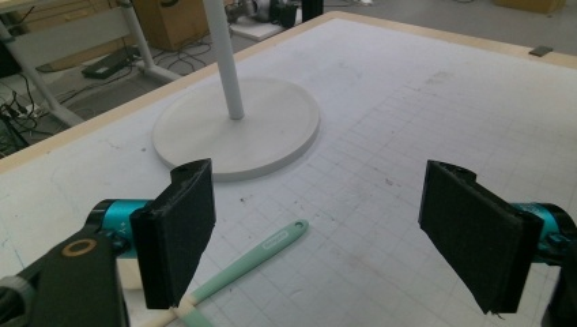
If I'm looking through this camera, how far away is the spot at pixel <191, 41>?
Approximately 216.1 cm
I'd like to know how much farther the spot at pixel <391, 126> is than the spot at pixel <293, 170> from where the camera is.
Approximately 4.8 cm
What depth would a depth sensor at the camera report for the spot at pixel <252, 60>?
Approximately 51.7 cm
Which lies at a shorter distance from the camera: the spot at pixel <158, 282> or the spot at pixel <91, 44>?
The spot at pixel <158, 282>
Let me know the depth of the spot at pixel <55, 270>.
Approximately 5.4 cm
